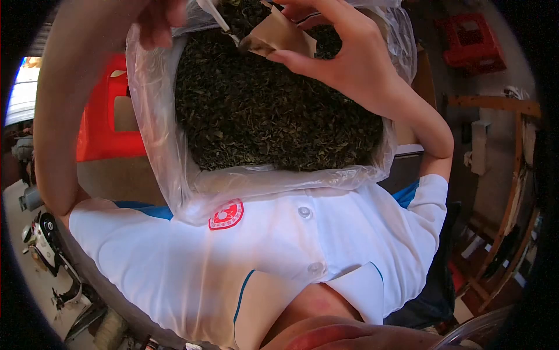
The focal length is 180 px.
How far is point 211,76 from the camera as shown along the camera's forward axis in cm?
19.4

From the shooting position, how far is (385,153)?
0.635 ft

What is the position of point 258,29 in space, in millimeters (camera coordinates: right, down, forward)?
(-13, -104, 103)

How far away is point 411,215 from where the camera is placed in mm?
180

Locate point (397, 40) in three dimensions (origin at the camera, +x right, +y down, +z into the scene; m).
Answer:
(0.140, -0.147, 0.127)

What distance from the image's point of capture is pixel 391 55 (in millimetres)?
139

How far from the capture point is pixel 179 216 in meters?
0.186

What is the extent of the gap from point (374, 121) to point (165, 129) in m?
0.239

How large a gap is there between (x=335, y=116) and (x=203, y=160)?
186 millimetres

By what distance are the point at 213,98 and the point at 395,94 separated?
197 millimetres

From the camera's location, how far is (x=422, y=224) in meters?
0.166

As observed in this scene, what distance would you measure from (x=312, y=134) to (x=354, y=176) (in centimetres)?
6.9

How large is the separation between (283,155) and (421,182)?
216 millimetres

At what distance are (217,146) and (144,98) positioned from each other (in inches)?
4.53

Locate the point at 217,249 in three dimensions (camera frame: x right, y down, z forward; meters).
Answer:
(-0.060, 0.083, 0.167)

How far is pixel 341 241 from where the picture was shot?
0.557 feet

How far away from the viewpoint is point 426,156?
23.2 centimetres

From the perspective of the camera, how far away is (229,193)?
7.65 inches
